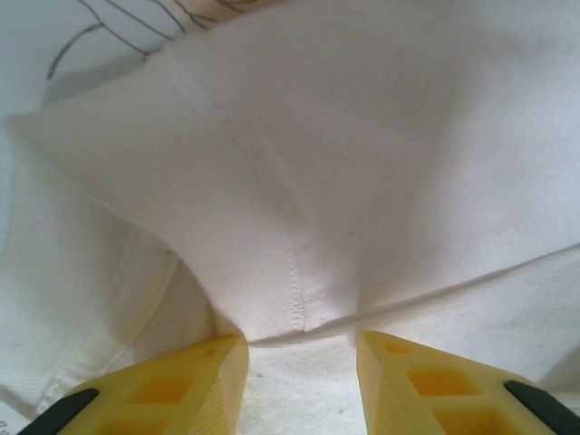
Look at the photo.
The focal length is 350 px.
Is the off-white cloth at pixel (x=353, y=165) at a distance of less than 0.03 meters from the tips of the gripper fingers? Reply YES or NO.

NO

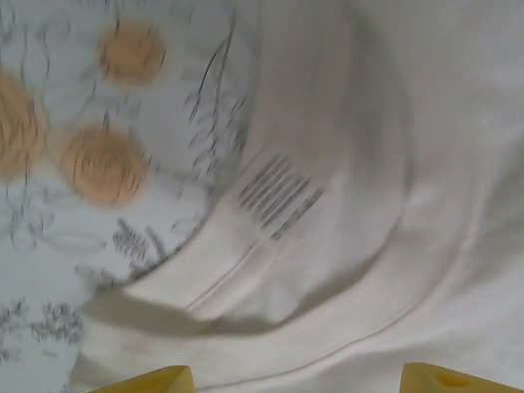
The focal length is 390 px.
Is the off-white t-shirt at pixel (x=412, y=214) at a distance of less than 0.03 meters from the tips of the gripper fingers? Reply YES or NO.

NO

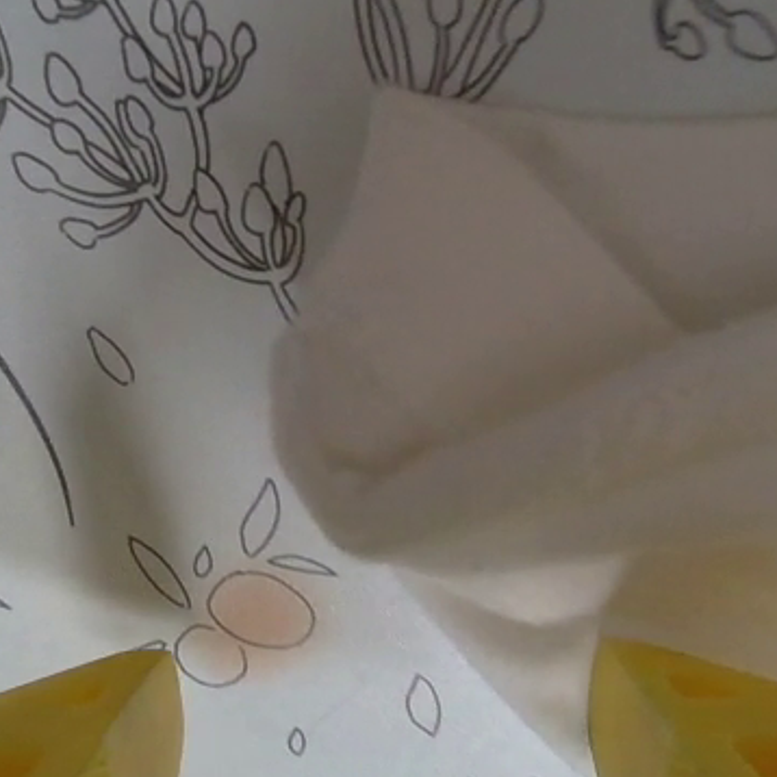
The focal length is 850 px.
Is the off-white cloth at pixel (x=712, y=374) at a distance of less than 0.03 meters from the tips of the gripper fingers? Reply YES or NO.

NO

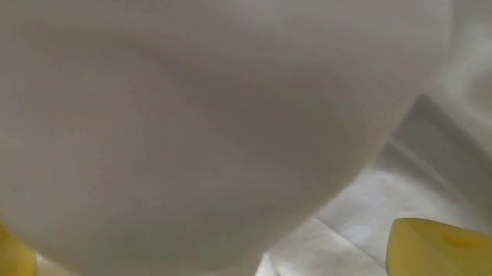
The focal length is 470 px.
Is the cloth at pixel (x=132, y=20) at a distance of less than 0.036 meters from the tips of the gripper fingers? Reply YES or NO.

NO

